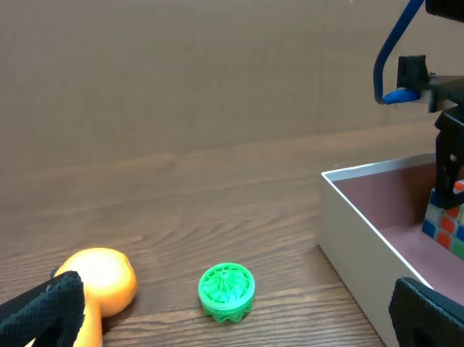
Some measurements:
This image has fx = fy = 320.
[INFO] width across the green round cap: 1.9 inches
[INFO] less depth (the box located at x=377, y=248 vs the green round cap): the box
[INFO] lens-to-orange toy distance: 10.7 inches
